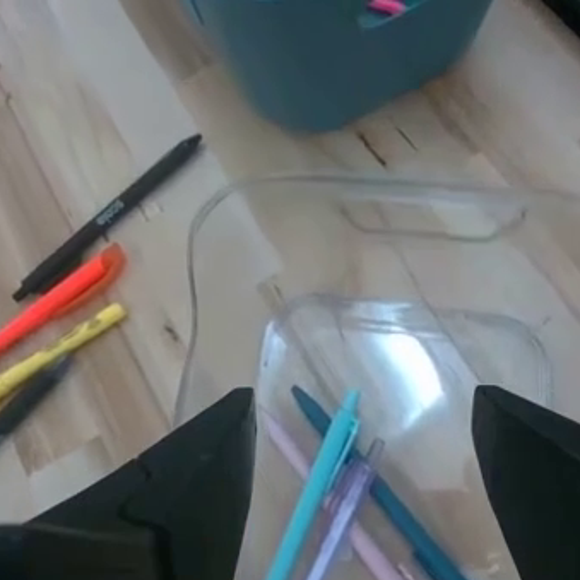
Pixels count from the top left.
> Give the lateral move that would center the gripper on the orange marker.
The left/right gap between the gripper fingers and the orange marker measures 172 millimetres left.
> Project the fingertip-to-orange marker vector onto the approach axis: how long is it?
In the pointing direction, the distance still to close between the jaws and the orange marker is 190 millimetres.
